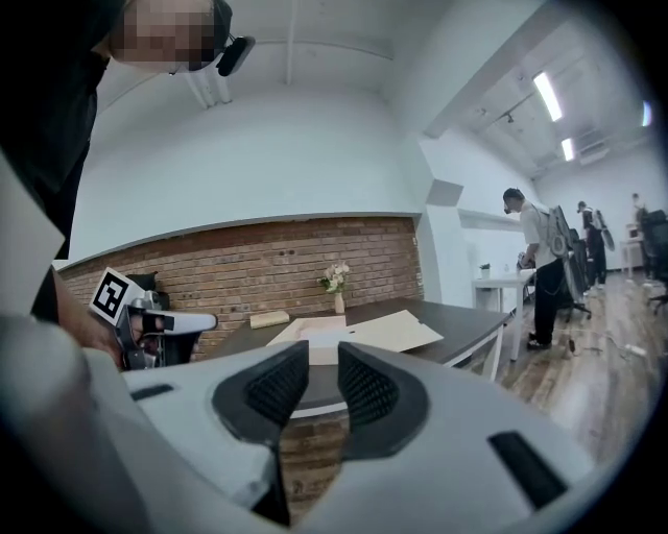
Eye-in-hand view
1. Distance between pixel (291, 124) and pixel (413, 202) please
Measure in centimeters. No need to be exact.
roughly 123 cm
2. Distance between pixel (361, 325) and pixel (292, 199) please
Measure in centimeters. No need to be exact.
roughly 88 cm
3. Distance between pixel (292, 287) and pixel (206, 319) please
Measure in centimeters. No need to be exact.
roughly 91 cm
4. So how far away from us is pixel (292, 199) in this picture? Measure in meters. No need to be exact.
1.00 m or so.
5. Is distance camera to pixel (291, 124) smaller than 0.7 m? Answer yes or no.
No.
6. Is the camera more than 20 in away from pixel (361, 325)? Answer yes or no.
Yes.
